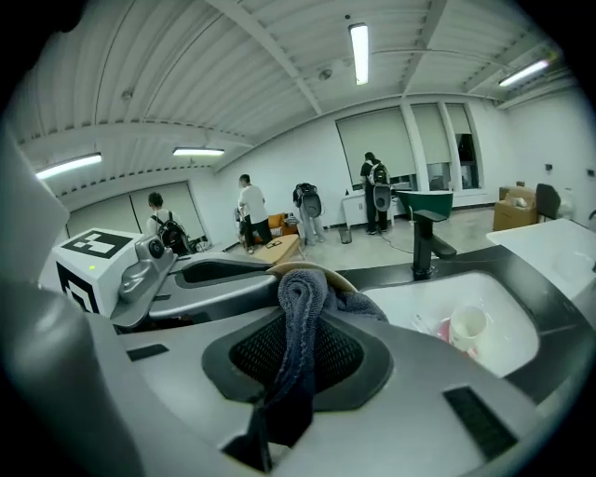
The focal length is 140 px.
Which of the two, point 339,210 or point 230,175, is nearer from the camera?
point 339,210

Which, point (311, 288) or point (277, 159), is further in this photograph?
point (277, 159)

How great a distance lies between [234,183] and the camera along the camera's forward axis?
4.020m

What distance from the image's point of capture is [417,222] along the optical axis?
0.314 meters

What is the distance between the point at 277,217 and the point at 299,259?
1.653 m

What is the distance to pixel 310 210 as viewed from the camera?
250.2 centimetres

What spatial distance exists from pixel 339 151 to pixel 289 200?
1743mm

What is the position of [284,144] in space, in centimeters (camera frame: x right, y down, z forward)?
(-35.6, -233.7, 317.2)

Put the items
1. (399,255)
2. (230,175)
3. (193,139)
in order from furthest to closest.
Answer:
(230,175) > (193,139) > (399,255)

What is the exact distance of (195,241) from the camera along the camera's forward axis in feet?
12.024

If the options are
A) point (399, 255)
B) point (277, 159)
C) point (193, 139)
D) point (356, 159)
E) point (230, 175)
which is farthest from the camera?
point (230, 175)

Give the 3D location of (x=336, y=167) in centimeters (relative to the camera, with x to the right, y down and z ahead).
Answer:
(88.4, -163.3, 301.7)

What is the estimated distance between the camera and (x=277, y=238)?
7.536 feet

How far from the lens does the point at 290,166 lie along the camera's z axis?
3.330 m

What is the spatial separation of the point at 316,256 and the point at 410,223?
1979 millimetres

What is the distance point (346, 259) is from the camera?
1985 millimetres

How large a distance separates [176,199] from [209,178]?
1.299m

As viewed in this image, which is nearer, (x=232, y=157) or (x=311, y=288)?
(x=311, y=288)

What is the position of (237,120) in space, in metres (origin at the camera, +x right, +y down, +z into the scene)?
(-1.212, -2.337, 2.207)

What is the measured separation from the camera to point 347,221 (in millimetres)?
2882

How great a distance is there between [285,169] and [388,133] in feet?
8.630

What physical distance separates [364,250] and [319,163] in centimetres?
226.8

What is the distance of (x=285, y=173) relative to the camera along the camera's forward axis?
11.255ft
